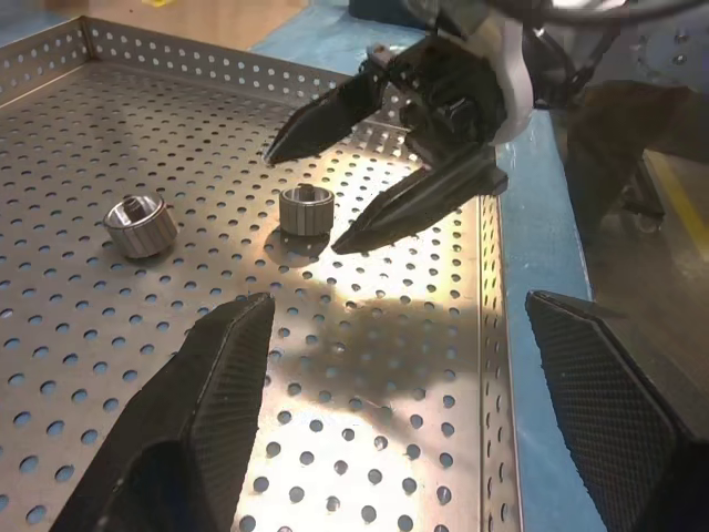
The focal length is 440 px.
In this image, the depth of pixel (88, 274) is roughly 0.231 m.
Checking pixel (55, 463) against pixel (249, 87), the one with less depth is pixel (55, 463).
The additional distance from the camera to pixel (487, 114), beyond pixel (578, 389), is 0.107 m.
Measured from the camera, pixel (215, 73) is 0.409 m away.
Pixel (249, 87) and pixel (55, 463) are 0.351 m apart.
Pixel (88, 274) and pixel (168, 95) are 0.229 m apart.
The camera's distance to pixel (168, 95) comes out to 0.390 m.
